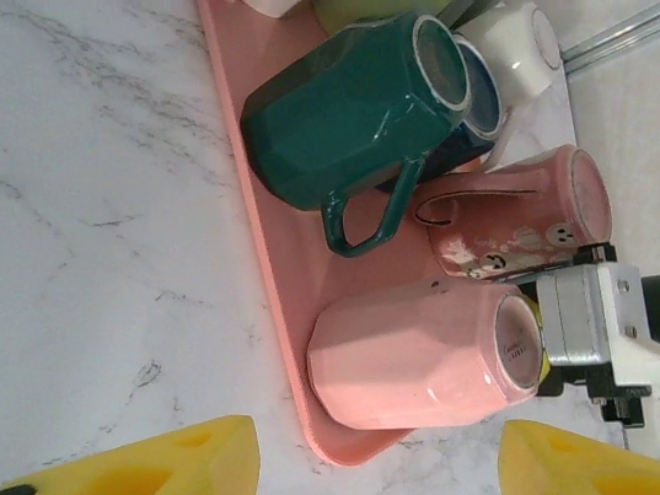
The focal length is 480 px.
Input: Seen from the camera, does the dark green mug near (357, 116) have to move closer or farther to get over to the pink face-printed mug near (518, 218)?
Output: Farther.
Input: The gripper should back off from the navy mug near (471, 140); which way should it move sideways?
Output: Left.
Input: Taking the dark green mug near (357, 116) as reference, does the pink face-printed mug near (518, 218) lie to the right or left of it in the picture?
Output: Right.
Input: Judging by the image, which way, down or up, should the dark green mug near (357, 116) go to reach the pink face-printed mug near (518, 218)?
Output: Down.
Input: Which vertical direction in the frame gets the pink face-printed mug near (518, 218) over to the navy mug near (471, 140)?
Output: Up.
